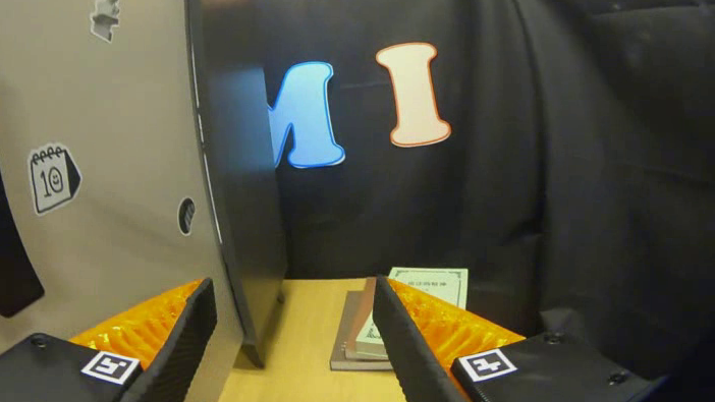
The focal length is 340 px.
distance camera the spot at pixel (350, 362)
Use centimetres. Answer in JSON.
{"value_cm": 52.4}
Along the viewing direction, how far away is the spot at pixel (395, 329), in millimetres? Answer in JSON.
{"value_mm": 122}
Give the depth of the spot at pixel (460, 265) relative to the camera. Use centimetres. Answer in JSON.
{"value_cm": 84.3}
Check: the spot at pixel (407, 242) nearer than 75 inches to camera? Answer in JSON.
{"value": true}
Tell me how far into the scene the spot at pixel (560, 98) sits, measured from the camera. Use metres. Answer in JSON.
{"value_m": 0.630}
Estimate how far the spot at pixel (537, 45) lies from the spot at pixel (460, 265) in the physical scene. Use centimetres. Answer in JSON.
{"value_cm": 66.1}
